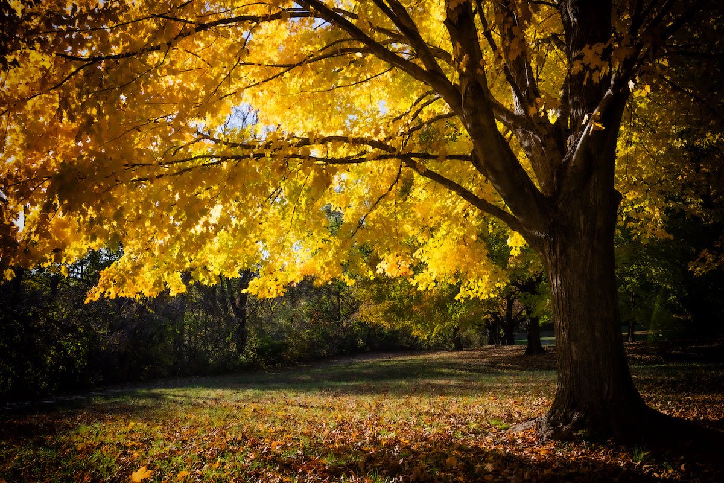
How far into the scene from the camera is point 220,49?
503cm

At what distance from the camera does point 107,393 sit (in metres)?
12.7

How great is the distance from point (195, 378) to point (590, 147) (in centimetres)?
1837

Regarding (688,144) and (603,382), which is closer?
(603,382)

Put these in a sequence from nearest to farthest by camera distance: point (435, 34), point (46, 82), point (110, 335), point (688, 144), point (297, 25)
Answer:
point (46, 82) < point (297, 25) < point (435, 34) < point (688, 144) < point (110, 335)

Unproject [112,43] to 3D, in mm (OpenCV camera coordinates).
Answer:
(-2434, -1933, 3822)

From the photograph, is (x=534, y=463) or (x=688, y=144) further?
(x=688, y=144)

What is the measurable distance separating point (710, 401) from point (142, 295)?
17.9 metres

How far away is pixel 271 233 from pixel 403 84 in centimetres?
384

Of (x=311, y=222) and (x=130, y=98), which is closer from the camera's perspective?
(x=130, y=98)

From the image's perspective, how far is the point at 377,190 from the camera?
7.72m

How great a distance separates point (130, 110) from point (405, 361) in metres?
20.2

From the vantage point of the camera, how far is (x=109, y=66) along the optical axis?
3689mm

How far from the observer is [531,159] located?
16.2 ft

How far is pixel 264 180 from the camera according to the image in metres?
6.31

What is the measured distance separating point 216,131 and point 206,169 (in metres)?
0.85

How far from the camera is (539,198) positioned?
15.1ft

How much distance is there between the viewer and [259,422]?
23.1ft

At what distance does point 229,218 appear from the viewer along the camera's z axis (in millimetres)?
5465

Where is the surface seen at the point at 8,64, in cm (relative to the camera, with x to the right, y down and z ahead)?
(-307, -154, 340)

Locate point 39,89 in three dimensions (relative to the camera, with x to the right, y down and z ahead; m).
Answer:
(-3.04, -1.43, 3.69)

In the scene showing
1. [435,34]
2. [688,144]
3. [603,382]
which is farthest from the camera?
[688,144]

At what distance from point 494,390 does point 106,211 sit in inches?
360
